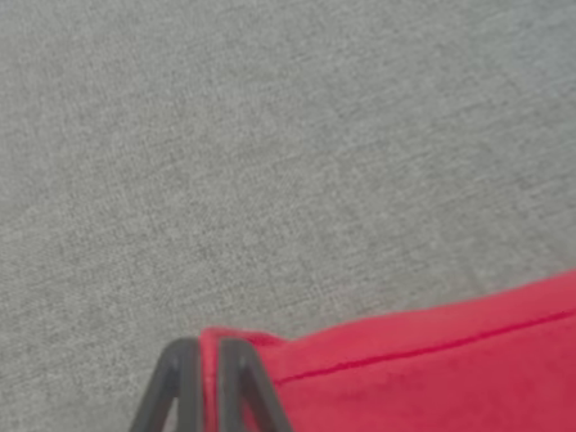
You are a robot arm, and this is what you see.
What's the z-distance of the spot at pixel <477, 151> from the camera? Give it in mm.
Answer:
~153 mm
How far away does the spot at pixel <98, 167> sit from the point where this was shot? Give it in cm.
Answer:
~15.7 cm
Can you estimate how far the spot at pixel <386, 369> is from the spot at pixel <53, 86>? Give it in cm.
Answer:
~12.3 cm
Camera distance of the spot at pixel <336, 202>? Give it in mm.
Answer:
~147 mm
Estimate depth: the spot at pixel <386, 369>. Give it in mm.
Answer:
~118 mm
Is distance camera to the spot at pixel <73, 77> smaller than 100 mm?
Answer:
no
